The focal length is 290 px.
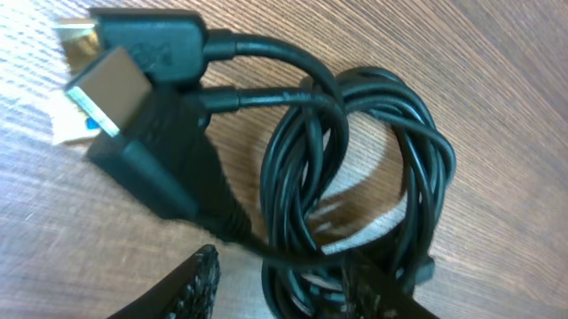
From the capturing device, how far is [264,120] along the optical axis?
0.137 meters

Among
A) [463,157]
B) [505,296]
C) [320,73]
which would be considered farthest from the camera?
[505,296]

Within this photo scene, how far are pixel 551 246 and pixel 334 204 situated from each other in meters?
0.250

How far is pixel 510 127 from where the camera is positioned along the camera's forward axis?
214 mm

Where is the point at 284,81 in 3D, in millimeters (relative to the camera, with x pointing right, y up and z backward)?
(0, 38, -138)

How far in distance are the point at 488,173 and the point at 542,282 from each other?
15.0cm

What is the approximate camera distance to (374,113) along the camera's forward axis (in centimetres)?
14.4

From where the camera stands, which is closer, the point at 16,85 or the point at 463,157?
the point at 16,85

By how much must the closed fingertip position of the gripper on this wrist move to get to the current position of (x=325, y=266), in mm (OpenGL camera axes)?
(19, -13, -31)

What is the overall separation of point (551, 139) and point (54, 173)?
1.104 feet

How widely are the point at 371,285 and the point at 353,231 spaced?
0.335 ft

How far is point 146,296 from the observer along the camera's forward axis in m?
0.061

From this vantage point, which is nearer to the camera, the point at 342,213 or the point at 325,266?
the point at 325,266

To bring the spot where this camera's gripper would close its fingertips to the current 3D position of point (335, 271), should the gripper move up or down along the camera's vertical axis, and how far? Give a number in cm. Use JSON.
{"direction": "down", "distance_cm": 1.9}

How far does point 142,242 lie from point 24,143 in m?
0.057

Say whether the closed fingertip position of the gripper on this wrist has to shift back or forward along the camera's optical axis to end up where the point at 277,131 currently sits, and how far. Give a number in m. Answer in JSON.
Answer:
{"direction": "forward", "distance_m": 0.024}

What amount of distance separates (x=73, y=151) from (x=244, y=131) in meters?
0.068

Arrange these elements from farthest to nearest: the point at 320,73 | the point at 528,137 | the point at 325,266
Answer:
the point at 528,137 → the point at 325,266 → the point at 320,73

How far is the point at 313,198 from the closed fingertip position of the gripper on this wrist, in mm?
42

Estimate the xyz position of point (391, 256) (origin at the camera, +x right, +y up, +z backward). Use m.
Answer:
(0.058, -0.052, -0.155)

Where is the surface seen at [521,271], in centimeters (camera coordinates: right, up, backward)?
(20.8, -9.8, -25.0)

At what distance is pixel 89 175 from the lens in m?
0.112

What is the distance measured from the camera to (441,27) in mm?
172

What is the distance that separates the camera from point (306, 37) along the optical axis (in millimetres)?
139

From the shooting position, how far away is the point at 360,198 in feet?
0.549

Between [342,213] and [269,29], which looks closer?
[269,29]

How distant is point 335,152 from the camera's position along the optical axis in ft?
0.416
